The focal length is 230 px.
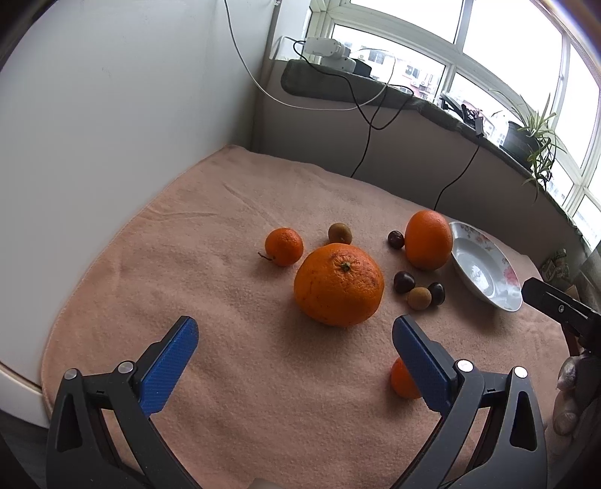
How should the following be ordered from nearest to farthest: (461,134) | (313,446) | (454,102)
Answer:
(313,446), (461,134), (454,102)

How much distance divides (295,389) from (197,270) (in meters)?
0.134

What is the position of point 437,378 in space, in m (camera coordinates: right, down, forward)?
(0.050, 0.045, 0.062)

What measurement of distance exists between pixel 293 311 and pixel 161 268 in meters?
0.128

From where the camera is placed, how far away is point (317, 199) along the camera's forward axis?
1.070ft

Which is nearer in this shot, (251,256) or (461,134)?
(251,256)

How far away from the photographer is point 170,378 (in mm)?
73

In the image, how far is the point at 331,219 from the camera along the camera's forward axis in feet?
0.988

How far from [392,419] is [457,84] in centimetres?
148.8

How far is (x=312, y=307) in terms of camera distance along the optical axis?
168mm

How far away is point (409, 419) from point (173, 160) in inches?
15.12

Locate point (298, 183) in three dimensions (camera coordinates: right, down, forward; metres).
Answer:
(0.004, -0.102, 0.347)

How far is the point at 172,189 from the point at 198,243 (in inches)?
4.29

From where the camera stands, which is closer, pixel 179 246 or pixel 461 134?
pixel 179 246

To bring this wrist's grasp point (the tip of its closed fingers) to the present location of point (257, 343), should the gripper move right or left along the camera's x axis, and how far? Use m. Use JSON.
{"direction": "left", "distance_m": 0.029}

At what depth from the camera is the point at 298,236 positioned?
22.0 cm

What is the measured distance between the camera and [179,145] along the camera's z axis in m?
0.262

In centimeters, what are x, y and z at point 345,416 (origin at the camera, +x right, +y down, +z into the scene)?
(3.5, 11.8, 13.1)

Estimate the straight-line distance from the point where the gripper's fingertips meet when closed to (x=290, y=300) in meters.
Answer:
0.069

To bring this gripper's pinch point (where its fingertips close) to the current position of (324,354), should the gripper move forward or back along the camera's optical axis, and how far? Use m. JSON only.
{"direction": "forward", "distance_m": 0.037}

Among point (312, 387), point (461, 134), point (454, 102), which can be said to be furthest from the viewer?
point (454, 102)

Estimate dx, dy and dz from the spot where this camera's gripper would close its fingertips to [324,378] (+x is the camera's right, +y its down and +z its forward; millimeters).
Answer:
(21, 60, 22)

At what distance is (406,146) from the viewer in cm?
45.2

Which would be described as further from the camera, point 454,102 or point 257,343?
point 454,102

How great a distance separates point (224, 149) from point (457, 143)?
1.724 feet

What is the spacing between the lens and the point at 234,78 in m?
0.320

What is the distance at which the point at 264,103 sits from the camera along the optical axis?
18.26 inches
